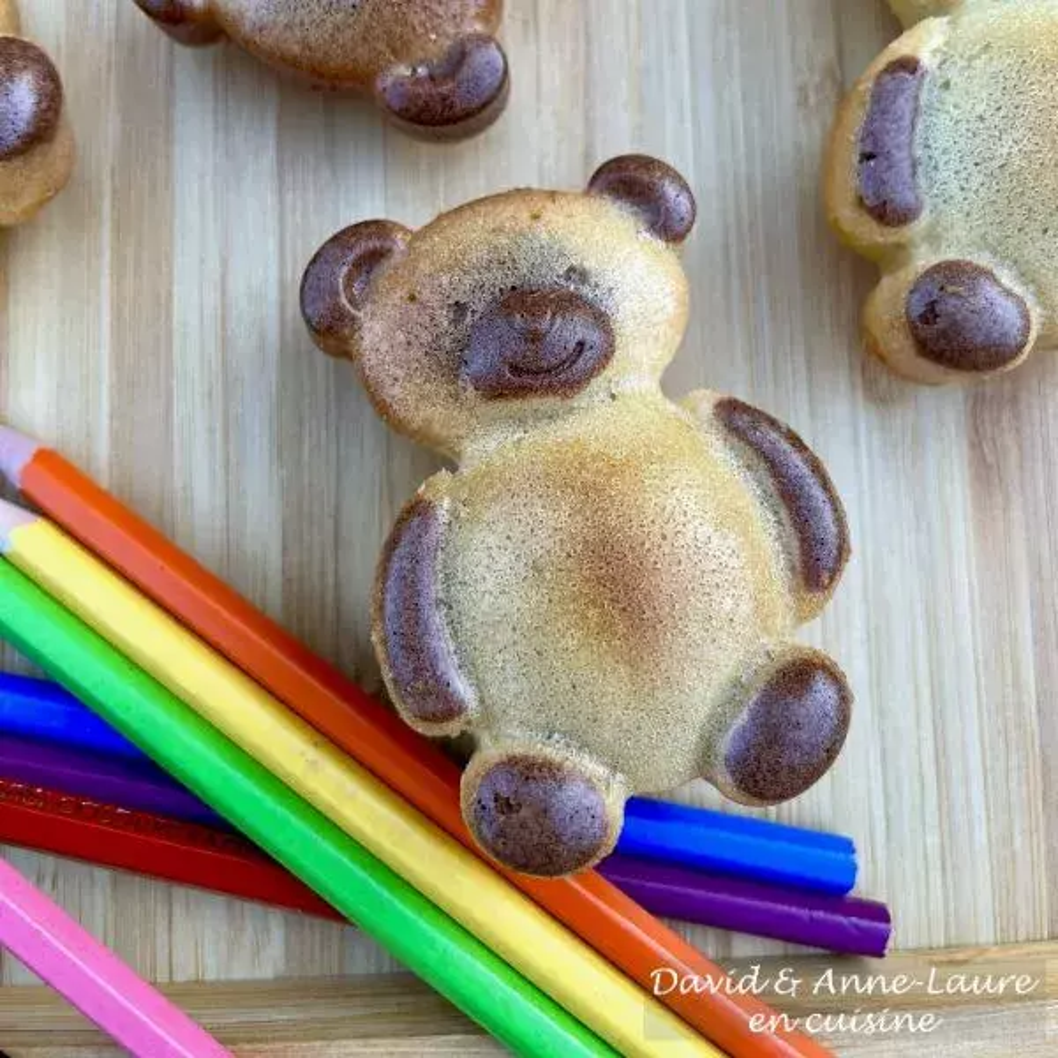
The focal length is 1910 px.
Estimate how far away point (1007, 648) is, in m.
0.237
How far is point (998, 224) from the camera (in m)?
0.219
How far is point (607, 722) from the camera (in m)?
0.204
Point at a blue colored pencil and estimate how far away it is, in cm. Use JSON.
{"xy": [739, 847], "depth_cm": 22.6}
